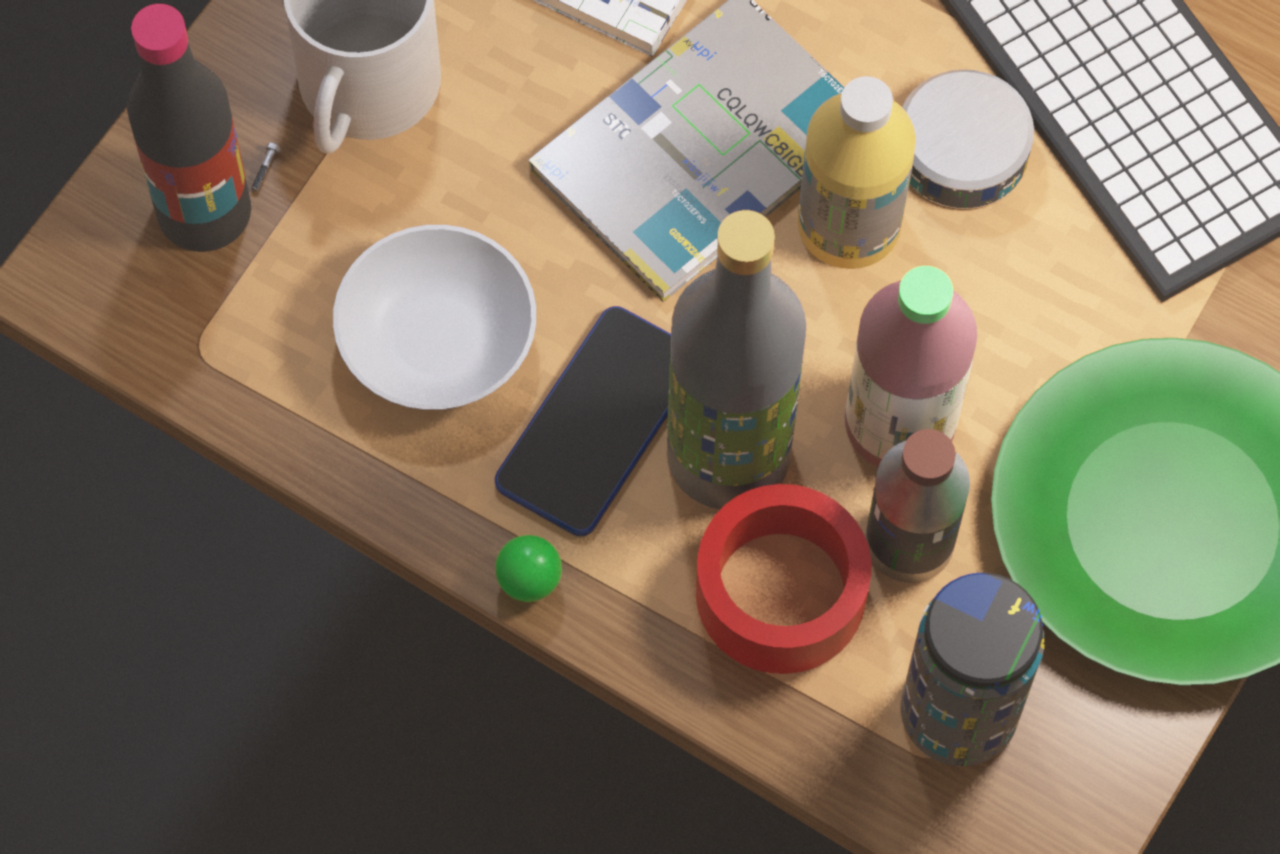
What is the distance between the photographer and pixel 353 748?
9.667ft

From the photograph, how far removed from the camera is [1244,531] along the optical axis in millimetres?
2048

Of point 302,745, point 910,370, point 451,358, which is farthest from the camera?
point 302,745

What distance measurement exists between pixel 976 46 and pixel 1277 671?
0.99 meters

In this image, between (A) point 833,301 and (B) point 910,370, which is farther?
(A) point 833,301

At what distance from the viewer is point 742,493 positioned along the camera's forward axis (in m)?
2.03

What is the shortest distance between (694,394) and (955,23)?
0.40 m

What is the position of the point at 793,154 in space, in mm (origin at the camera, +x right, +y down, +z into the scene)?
(97, -172, 2134)

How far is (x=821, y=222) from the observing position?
207.5 centimetres

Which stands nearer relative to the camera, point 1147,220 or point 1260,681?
point 1147,220

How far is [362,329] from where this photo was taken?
208.6 cm

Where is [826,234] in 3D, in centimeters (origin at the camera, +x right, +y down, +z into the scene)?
(11.5, -11.9, 208.5)

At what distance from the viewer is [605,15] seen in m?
2.17

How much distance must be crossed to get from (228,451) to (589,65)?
0.35 meters

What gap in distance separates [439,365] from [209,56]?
26.7 centimetres

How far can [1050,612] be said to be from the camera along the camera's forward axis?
2008 millimetres

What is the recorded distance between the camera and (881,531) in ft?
6.52
